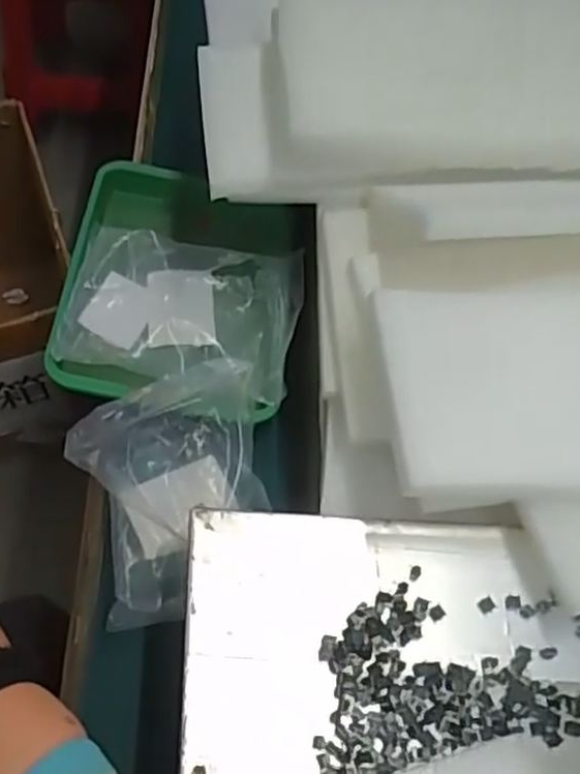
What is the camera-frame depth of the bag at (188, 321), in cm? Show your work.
Edges: (57, 313), (298, 313)
Actual size across the line of sight ≈ 18.2 cm
Size in the image = 298 - 57 = 241 px
Focal length ≈ 730 px
Depth = focal length × actual size / size in the image = 730 × 18.2 / 241 = 55.1 cm
